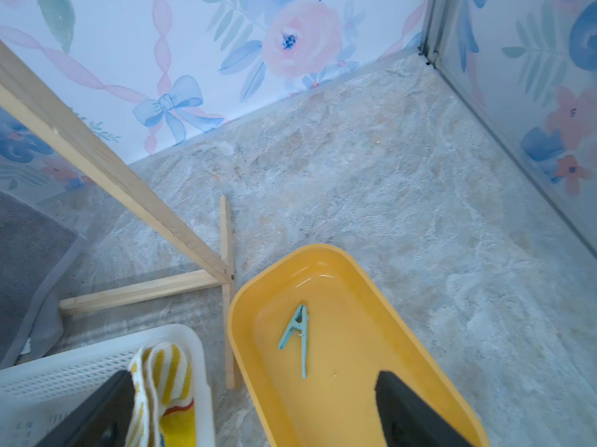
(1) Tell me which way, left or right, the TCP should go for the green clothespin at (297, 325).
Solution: right
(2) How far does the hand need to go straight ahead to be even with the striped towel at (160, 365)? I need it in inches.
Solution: 4.6 inches
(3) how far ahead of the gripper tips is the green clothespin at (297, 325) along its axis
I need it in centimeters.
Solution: 19.6 centimeters
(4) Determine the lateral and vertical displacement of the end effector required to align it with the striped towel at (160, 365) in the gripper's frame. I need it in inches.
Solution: 3.8 inches to the left, 5.5 inches down
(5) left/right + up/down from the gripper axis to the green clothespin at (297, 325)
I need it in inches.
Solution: 1.9 inches to the right, 6.6 inches down
